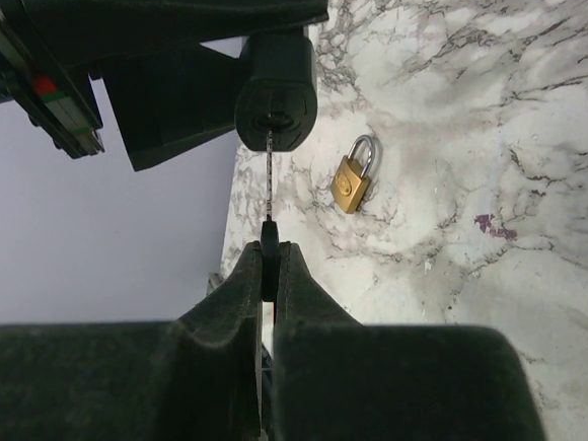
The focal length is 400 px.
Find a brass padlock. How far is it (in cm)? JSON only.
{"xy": [350, 182], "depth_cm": 30.1}
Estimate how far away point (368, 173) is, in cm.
29.9
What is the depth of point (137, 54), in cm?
11.0
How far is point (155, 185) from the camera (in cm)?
68.1
